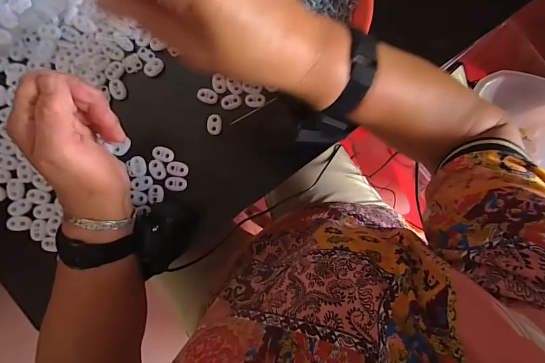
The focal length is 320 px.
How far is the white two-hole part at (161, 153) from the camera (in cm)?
35.8
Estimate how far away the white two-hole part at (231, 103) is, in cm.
37.0
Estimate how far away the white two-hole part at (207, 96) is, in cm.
36.5
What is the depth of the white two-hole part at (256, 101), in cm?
37.1
